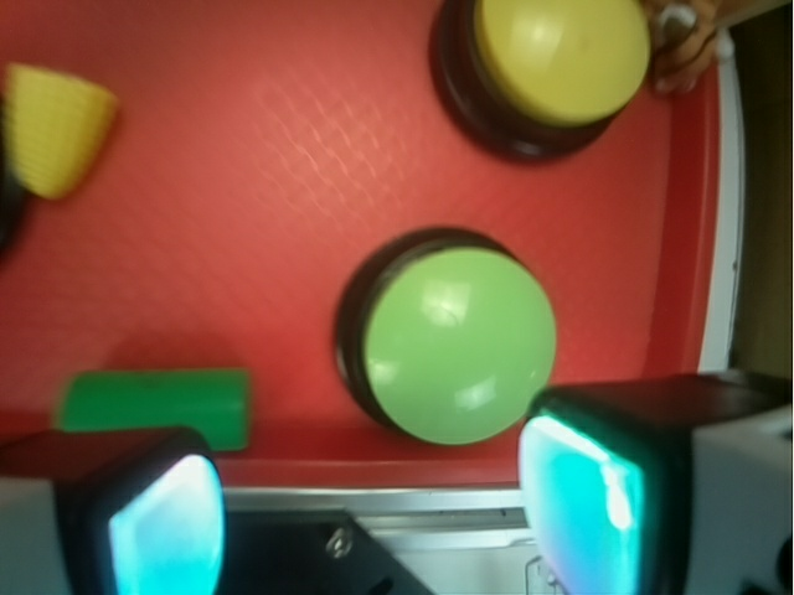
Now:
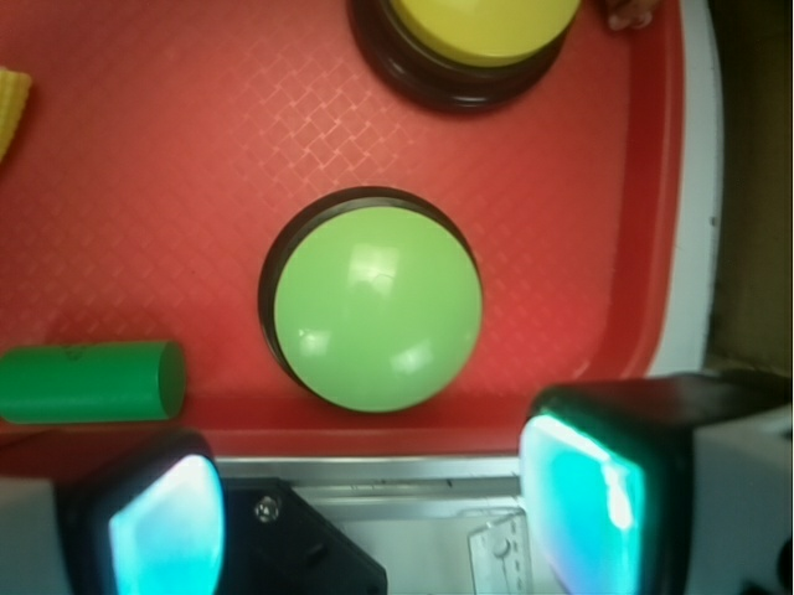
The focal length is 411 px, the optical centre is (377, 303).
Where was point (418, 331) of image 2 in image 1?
[499, 366]
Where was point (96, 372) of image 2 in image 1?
[177, 400]
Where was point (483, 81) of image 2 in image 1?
[557, 136]
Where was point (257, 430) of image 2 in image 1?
[327, 460]
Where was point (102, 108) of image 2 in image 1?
[187, 134]
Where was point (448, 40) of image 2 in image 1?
[537, 99]
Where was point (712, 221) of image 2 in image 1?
[734, 266]
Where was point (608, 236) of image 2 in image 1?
[649, 279]
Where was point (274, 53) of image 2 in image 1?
[360, 96]
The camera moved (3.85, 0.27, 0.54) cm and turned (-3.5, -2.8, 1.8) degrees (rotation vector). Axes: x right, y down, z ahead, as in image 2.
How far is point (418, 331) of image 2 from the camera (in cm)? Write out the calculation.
Same point in image 1: (499, 366)
Lens distortion: small
Corrected for the turn = (499, 366) rotated by (3.5, 2.8, -1.8) degrees = (522, 337)
Shift in x = 522 - 418 = 104 px
Pixels from centre = 522 - 377 = 145 px
Depth = (focal length * move right - pixels from centre * move ahead) / shift = (411 * 3.85 - 145 * 0.54) / 104 = (1582.35 - 78.3) / 104 = 1504.05 / 104 = 14.5 cm
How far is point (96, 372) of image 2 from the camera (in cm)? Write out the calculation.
Same point in image 1: (177, 400)
Lens distortion: too large to triangulate
Depth ≈ 14.1 cm
